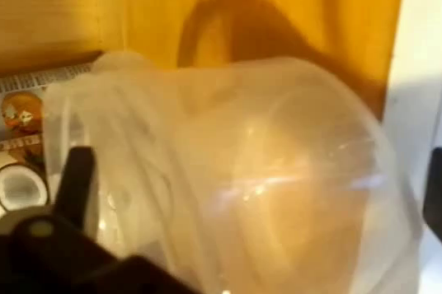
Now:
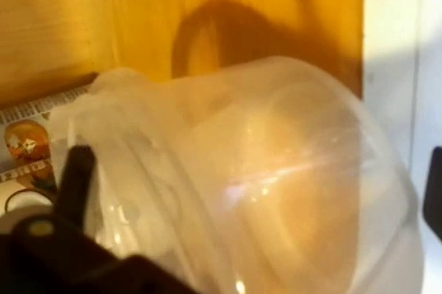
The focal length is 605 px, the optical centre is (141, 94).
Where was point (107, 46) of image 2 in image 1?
[116, 25]
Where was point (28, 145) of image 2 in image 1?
[24, 117]
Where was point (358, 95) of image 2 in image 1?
[374, 111]
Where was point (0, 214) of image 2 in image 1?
out of view
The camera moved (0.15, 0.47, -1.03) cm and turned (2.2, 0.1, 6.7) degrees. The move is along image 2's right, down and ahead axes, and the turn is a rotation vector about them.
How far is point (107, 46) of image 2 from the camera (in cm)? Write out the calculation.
Match in image 1: (116, 25)
Lens distortion: small
With the camera's turn undone = (116, 25) rotated by (-2.2, -0.1, -6.7) degrees = (109, 52)
Disparity in y = 52 - 46 = 6 px, too small to triangulate
Depth ≈ 39.4 cm
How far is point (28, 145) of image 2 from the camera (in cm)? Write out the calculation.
Match in image 1: (24, 117)
Lens distortion: small
With the camera's turn undone = (24, 117) rotated by (-2.2, -0.1, -6.7) degrees = (27, 154)
Disparity in y = 154 - 145 = 9 px, too small to triangulate
Depth ≈ 37.2 cm
